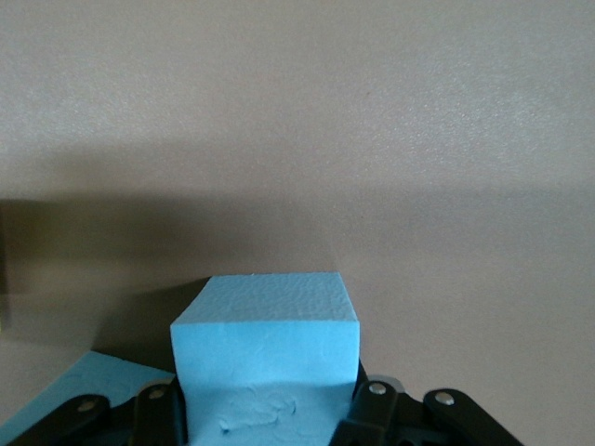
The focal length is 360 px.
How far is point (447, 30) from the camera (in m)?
0.15
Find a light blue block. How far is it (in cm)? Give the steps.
Pixel: (265, 343)
Opposite edges: (176, 363), (358, 358)
Size in the image = sqrt((358 - 176)^2 + (363 - 358)^2) = 182 px
Actual size ≈ 5.5 cm
Distance from the camera = focal length * actual size / size in the image = 360 * 5.5 / 182 = 10.9 cm
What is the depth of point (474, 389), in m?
0.18
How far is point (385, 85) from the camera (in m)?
0.16
